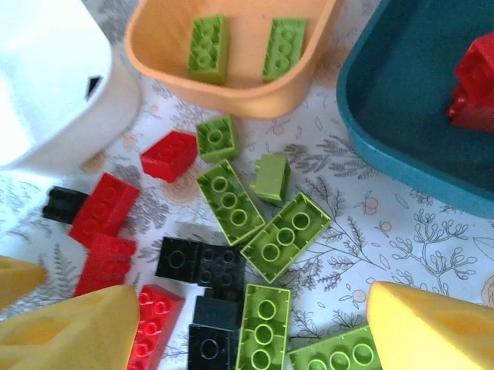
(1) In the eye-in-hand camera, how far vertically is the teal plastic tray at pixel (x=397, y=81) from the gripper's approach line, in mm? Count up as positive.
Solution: +44
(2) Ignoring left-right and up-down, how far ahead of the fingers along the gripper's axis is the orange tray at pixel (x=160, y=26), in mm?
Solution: 246
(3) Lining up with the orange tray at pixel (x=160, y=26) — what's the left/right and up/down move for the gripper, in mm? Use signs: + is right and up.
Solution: (-82, +88)
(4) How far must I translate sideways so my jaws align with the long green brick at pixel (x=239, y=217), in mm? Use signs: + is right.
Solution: -8
